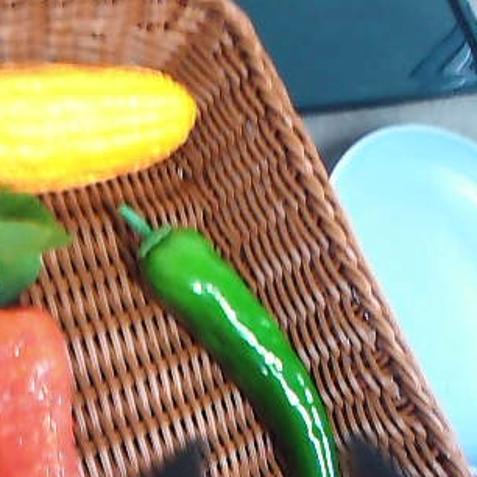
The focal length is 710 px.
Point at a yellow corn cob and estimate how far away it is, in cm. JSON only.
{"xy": [49, 127], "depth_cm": 26.0}
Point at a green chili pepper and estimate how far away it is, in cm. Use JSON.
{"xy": [187, 273], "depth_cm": 28.4}
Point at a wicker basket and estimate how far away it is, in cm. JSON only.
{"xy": [245, 180], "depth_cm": 32.6}
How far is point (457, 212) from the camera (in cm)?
45.1
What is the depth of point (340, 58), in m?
0.441
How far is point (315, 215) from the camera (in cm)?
31.0
